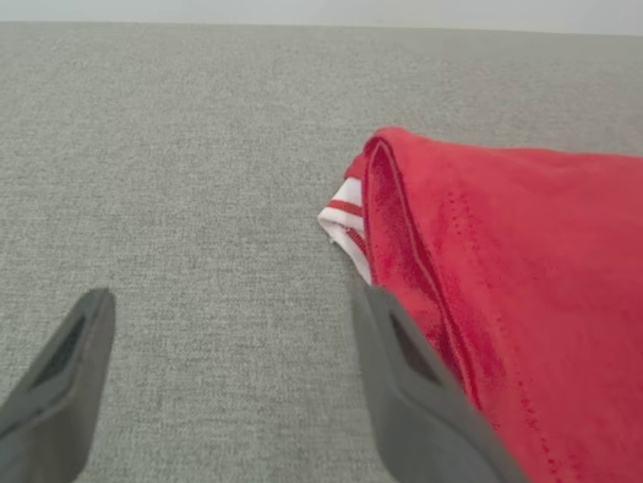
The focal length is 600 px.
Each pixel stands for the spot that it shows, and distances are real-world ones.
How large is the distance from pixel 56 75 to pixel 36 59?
1.25 inches

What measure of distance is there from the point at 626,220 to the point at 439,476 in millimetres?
135

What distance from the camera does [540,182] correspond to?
0.631 ft

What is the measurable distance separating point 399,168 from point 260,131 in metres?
0.109

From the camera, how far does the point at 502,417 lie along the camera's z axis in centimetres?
14.6

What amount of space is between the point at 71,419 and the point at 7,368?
0.109m

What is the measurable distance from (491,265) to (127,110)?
19.8 cm

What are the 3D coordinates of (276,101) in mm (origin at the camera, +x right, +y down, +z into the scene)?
(-23, -71, 309)

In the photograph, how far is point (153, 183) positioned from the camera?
24.1cm

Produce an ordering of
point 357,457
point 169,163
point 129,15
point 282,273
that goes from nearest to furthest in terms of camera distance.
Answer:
point 357,457
point 282,273
point 169,163
point 129,15

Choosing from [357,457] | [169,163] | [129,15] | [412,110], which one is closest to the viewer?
[357,457]

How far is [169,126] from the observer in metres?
0.280

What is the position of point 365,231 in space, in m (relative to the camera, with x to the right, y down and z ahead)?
(0.014, -0.003, 0.197)

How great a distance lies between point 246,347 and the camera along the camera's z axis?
0.184 m

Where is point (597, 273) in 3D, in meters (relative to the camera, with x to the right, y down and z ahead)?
(0.073, 0.009, 0.171)

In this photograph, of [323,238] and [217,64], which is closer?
[323,238]

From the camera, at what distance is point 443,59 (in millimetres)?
381

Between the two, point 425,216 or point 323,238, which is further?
point 323,238

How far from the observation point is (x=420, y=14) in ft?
2.068

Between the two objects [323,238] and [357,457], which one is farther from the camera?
[323,238]

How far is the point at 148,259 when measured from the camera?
0.207m

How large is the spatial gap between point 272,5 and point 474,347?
1.731ft

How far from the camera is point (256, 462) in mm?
158
